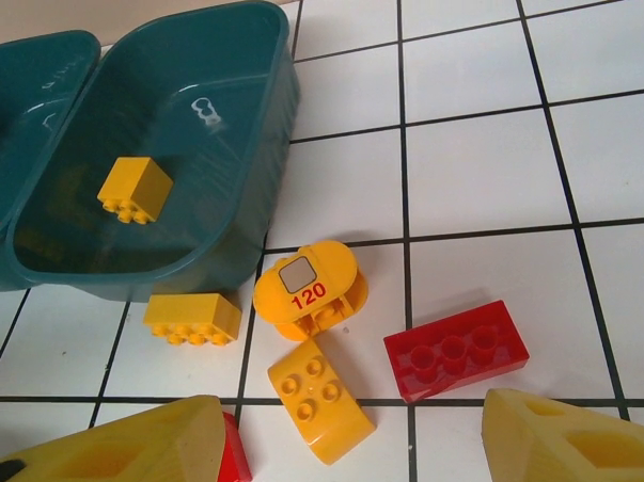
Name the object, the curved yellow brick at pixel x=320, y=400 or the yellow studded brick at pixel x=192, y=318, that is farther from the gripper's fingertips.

The yellow studded brick

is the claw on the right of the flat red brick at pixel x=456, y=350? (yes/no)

No

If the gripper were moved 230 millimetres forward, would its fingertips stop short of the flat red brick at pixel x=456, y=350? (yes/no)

No

